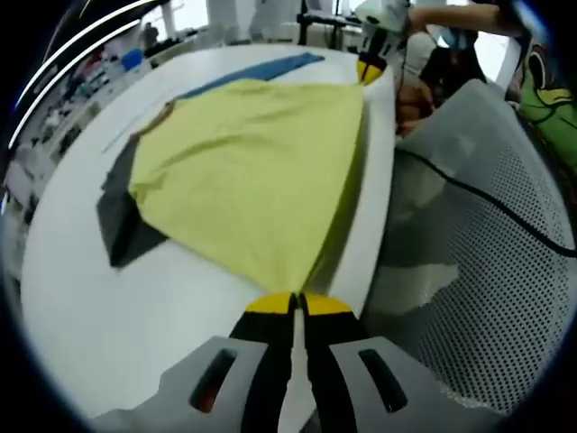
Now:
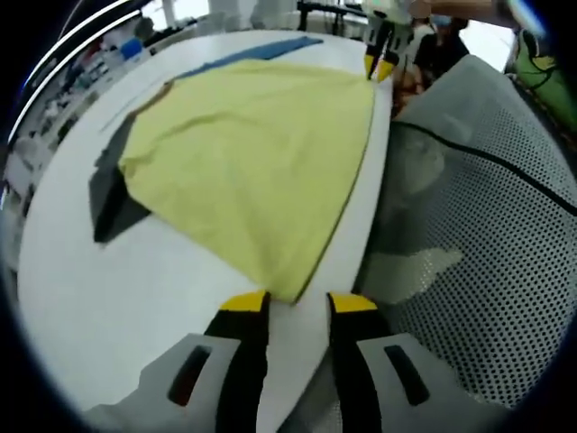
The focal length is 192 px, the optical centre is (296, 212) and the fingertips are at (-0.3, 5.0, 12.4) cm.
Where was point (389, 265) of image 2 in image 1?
[396, 279]
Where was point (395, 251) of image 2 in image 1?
[402, 266]
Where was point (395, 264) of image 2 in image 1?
[401, 278]
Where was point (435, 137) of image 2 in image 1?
[436, 170]
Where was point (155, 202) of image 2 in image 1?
[169, 226]
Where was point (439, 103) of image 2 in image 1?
[444, 128]
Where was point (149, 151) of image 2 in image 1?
[157, 176]
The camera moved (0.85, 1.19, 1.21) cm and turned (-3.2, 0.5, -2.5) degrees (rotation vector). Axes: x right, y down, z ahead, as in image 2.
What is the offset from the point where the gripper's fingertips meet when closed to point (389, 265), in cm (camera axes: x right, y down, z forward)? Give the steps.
Match in image 1: (396, 279)
Lens distortion: too large to triangulate
Estimated depth ~ 13.4 cm
Right of the camera ~ 7.3 cm
Down from the camera ~ 4.2 cm
From the fingertips = (right, down, depth) - fingertips = (7.3, 4.2, 13.4) - (-0.3, 5.0, 12.4) = (7.6, -0.8, 1.0) cm
Between the fingers? no
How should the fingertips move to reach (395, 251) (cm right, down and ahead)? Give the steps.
Match in image 1: (402, 266)
Lens distortion: too large to triangulate
Estimated depth ~ 13.6 cm
Right of the camera ~ 7.9 cm
Down from the camera ~ 3.1 cm
From the fingertips = (right, down, depth) - fingertips = (7.9, 3.1, 13.6) - (-0.3, 5.0, 12.4) = (8.2, -1.9, 1.2) cm
Between the fingers? no
